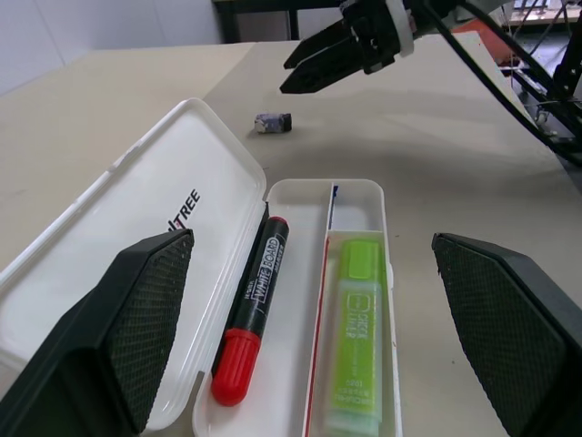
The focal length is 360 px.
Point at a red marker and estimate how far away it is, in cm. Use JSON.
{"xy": [231, 381], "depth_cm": 16.5}
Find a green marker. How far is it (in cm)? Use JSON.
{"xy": [355, 413], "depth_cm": 15.1}
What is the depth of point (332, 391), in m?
0.161
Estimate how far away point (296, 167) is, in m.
0.332
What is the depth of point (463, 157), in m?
0.318
